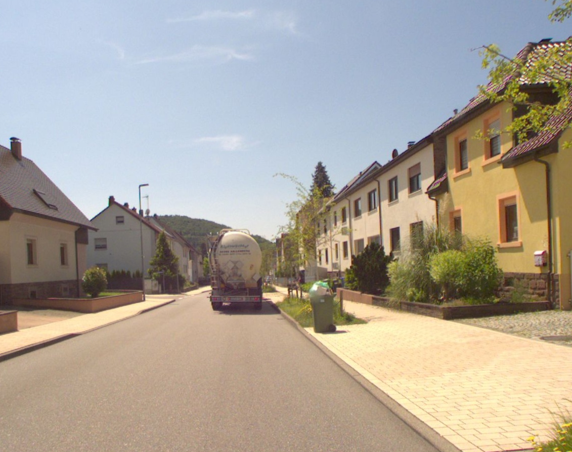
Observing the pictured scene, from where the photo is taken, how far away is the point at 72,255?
95.4ft

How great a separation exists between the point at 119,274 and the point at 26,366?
40722mm

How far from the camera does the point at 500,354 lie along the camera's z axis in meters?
8.83

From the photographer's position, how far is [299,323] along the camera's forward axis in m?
15.5

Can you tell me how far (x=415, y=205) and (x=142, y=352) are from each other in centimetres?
1818

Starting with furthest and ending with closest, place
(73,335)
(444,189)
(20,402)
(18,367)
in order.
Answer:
(444,189)
(73,335)
(18,367)
(20,402)

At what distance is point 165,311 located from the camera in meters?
23.6

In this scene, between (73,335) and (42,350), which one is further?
(73,335)

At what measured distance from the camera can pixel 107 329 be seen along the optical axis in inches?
598

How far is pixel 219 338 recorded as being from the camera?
12525 mm

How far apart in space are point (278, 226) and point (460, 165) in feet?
31.5

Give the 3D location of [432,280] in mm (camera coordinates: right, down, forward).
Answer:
(4891, 1916, 17736)

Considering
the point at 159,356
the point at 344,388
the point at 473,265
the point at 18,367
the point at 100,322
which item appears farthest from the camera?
the point at 100,322

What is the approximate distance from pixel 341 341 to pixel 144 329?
22.7ft

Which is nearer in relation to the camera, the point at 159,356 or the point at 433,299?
the point at 159,356

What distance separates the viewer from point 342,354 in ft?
31.4

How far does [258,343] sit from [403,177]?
17296mm

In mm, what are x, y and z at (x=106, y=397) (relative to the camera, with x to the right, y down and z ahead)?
(-2449, 2291, 6190)

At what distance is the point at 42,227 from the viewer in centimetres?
2494

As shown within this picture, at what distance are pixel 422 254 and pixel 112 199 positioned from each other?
45161 millimetres

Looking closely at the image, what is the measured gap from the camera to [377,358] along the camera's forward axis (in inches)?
354

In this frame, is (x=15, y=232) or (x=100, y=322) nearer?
(x=100, y=322)

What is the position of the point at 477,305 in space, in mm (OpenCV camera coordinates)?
(5281, 2283, 14683)
